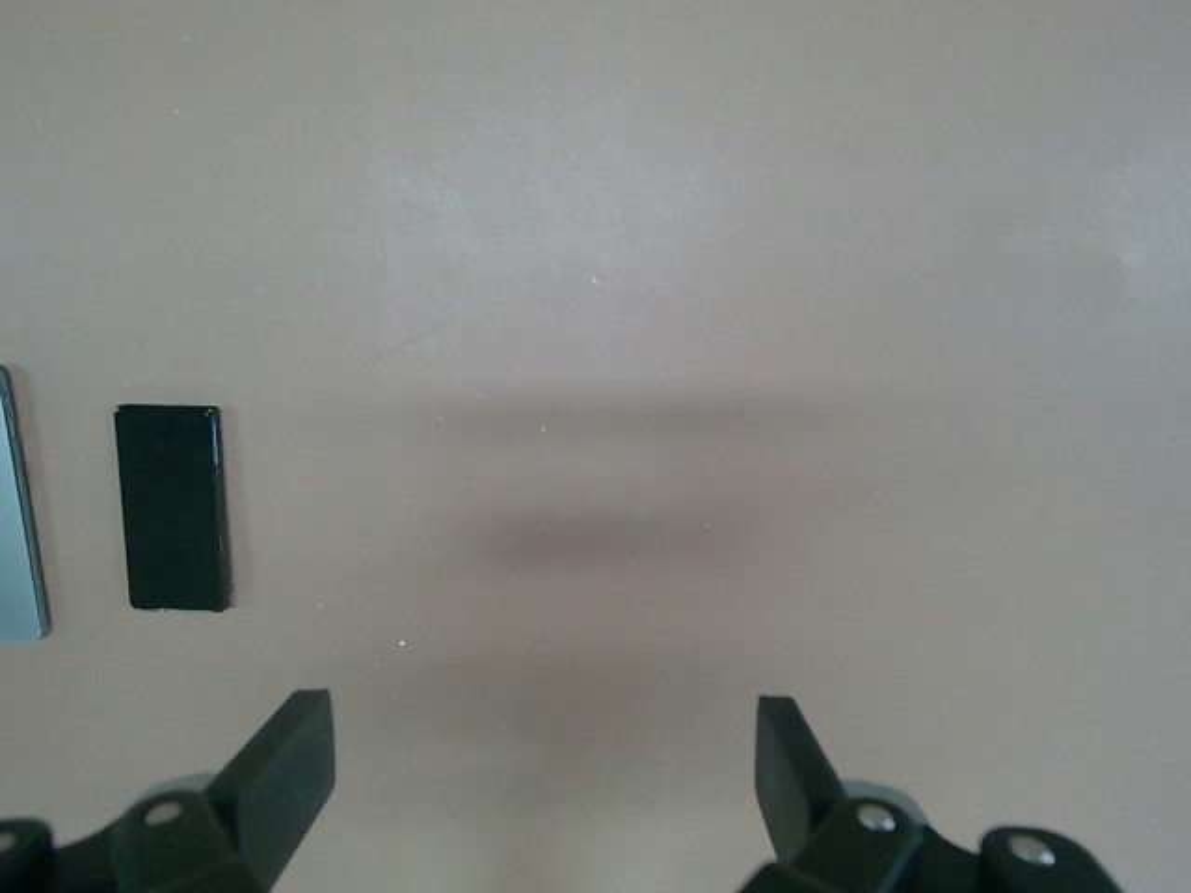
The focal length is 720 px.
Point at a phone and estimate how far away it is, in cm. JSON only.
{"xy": [168, 445], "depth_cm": 52.7}
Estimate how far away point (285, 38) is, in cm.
47.9
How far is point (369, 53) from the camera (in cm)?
48.2
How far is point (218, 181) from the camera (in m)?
0.495
